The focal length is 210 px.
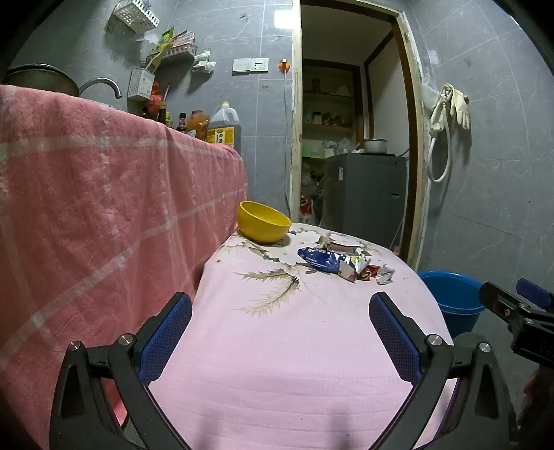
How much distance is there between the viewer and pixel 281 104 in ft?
2.764

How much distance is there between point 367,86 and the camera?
5.685 feet

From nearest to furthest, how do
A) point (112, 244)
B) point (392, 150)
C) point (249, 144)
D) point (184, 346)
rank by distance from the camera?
point (112, 244) → point (184, 346) → point (249, 144) → point (392, 150)

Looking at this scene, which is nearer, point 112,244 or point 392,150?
point 112,244

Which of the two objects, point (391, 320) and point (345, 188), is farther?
point (345, 188)

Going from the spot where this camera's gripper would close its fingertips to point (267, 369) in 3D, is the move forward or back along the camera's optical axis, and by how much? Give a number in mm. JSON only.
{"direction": "forward", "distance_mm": 46}

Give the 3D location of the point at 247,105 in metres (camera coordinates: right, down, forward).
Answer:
(-0.139, -0.585, 0.838)

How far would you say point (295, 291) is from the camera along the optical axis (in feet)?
1.053

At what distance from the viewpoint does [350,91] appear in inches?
74.13

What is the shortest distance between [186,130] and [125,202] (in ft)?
2.565

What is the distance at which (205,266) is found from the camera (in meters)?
0.382

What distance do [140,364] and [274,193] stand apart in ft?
3.024

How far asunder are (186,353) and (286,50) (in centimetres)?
118.9

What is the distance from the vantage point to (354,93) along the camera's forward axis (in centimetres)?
186.5

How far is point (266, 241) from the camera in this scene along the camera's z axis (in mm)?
499

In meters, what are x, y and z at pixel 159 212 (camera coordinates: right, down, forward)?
(-0.145, -0.026, 0.233)

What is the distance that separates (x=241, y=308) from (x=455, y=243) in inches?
42.95

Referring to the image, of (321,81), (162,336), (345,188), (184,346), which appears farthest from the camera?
(321,81)

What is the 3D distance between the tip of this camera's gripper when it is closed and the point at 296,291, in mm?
201

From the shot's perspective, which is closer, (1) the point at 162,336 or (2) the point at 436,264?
(1) the point at 162,336

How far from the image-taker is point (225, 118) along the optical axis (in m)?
0.733

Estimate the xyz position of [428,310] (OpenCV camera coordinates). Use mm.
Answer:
(255, 131, 277)

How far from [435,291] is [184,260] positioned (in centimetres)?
73.2

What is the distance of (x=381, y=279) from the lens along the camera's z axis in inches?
14.79

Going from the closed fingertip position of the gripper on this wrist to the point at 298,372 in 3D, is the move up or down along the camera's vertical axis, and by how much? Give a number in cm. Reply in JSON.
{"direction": "down", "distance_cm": 9.9}

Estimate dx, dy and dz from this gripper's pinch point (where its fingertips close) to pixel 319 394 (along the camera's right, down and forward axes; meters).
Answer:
(0.037, 0.110, 0.017)

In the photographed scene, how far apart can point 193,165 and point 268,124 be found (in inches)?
26.10
